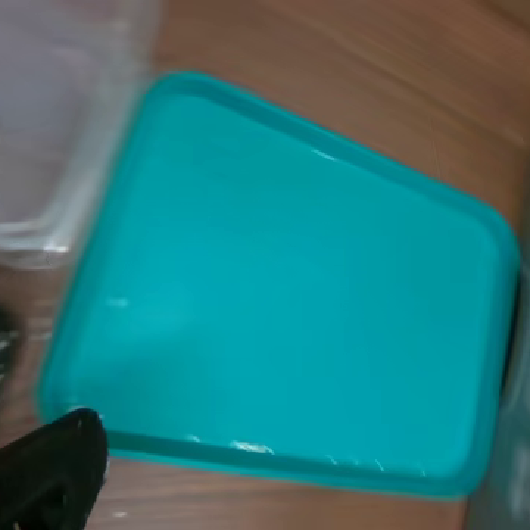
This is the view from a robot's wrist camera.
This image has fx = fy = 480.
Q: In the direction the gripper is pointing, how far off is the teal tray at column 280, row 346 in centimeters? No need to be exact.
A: 27
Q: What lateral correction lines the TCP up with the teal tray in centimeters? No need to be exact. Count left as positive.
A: +5
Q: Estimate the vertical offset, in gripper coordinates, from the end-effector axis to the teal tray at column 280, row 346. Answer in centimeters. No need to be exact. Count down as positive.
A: +17
